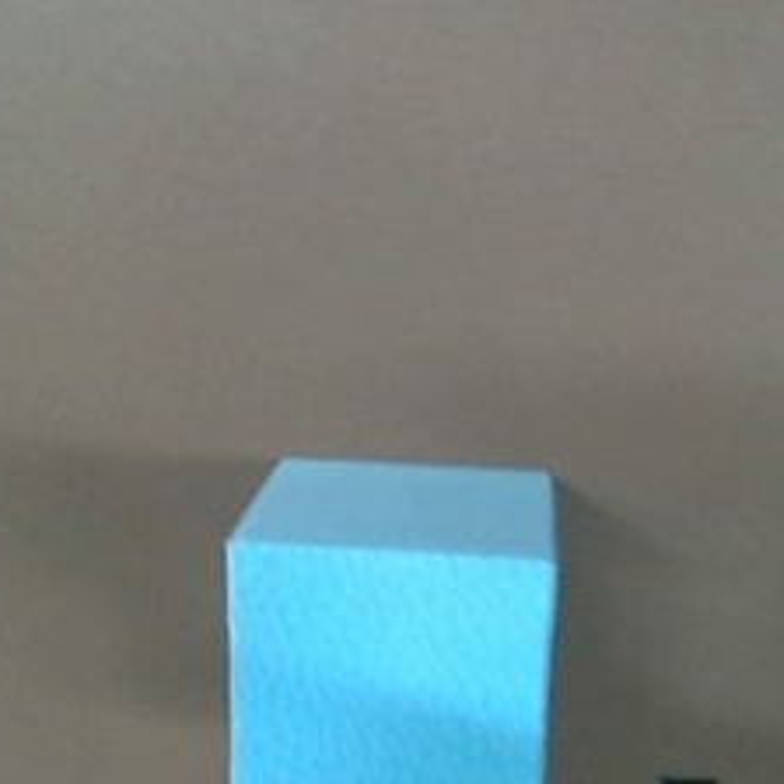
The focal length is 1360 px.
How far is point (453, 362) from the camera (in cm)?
29.6
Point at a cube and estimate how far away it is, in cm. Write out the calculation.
Location: (397, 656)
Edge pixels: (230, 657), (552, 674)
Size in pixels = sqrt((552 - 230)^2 + (674 - 657)^2) = 322 px
Real size ≈ 5.7 cm
Distance = focal length * real size / size in pixels = 1360 * 5.7 / 322 = 24.1 cm
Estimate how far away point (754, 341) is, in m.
0.288
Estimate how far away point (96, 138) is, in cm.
29.8
